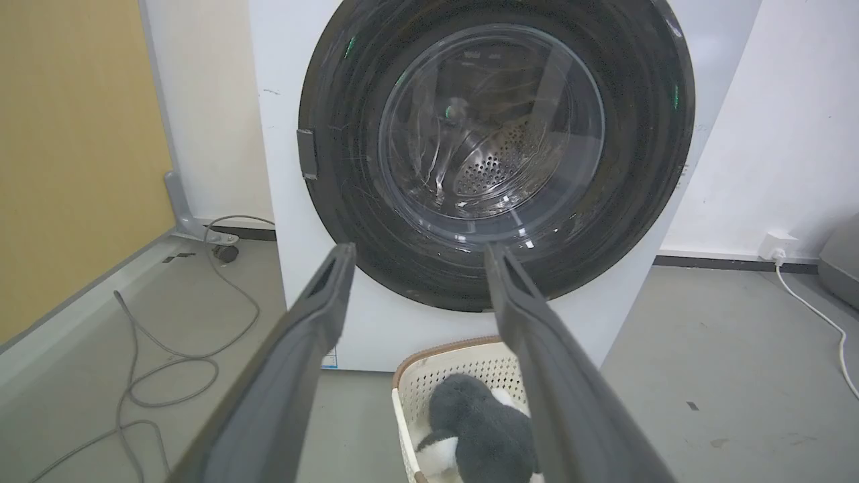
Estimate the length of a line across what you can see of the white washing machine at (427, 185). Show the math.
Physical size ≈ 60.2 cm
Edges: (270, 185), (686, 185)
Size in the image = 686 − 270 = 416 px
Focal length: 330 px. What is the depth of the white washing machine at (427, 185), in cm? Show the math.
Depth = focal length × physical size / size in the image = 330 × 60.2 / 416 = 47.8 cm
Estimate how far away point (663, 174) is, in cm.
41.9
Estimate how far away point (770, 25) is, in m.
0.812
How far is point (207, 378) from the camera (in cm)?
65.0
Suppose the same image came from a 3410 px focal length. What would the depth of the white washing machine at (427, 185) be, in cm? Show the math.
Depth = focal length × physical size / size in the image = 3410 × 60.2 / 416 = 493.5 cm
